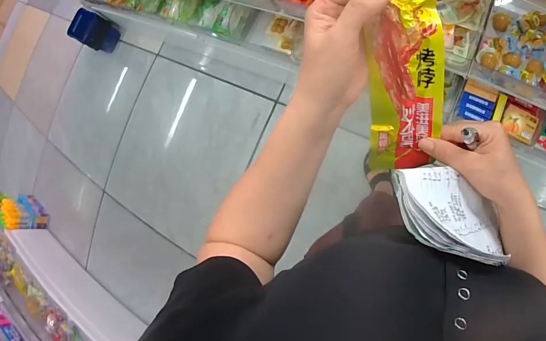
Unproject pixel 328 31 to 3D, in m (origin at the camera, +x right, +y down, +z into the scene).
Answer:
(0.039, -0.106, 0.253)

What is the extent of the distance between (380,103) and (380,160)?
3.13 inches

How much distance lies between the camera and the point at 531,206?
0.973 ft

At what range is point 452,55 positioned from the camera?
0.674 metres

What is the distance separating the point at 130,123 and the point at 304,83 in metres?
1.632

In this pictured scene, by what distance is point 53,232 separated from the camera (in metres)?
1.825

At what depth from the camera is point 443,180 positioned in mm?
310

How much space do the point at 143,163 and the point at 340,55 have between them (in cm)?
153.2

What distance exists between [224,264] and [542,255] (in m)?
0.333

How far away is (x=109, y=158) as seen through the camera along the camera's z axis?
173.5cm

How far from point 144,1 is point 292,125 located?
133.6 centimetres

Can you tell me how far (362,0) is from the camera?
23.4 cm

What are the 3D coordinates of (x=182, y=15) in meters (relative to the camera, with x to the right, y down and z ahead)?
(-0.369, -0.561, 1.216)

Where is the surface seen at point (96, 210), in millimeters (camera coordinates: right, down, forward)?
(-955, 221, 1715)

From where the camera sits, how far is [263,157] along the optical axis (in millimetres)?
332

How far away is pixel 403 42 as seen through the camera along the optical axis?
267mm

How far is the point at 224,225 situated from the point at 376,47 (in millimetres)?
231

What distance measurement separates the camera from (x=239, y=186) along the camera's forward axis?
0.358 m
